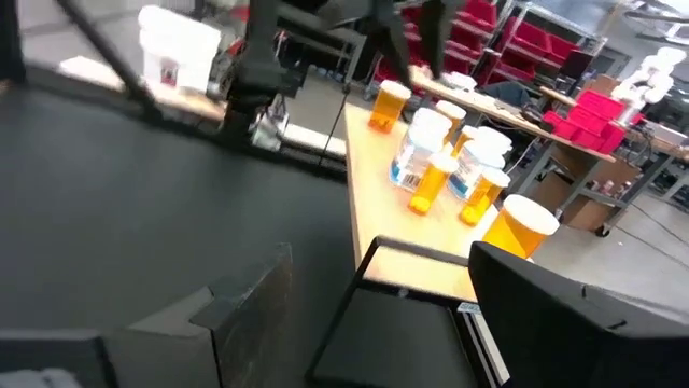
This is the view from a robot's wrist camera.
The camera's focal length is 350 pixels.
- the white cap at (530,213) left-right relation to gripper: right
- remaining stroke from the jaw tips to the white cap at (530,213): 0.17 metres
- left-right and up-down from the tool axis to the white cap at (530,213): 0.14 metres right and 0.06 metres down
